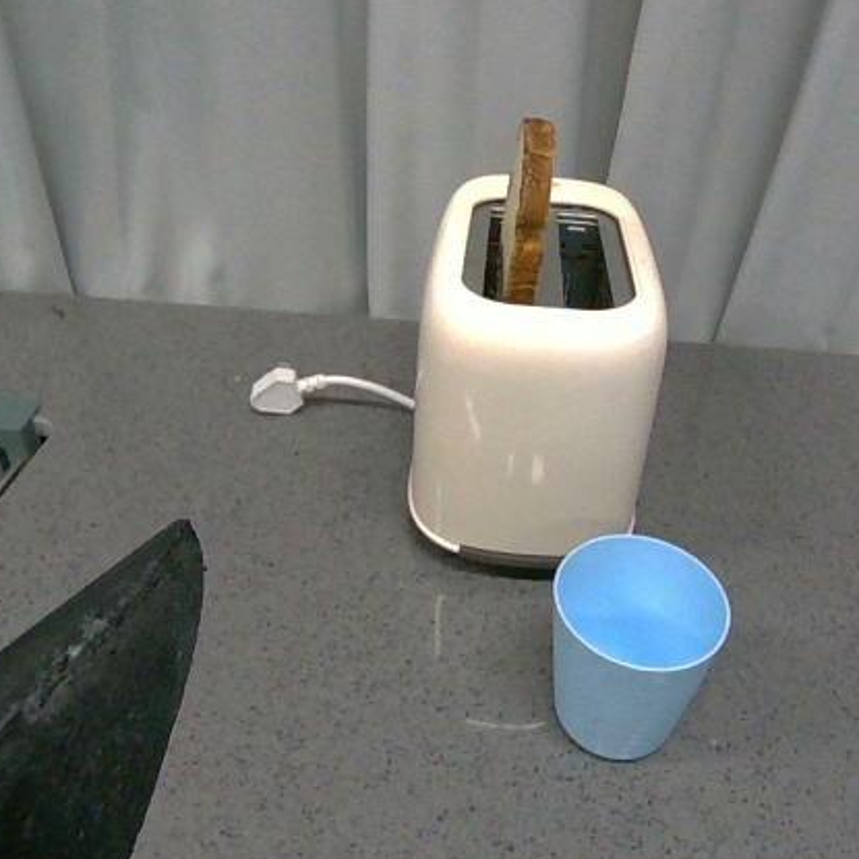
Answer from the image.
To get the cup straight ahead of the gripper, up or down in its camera view?

Nudge it down.

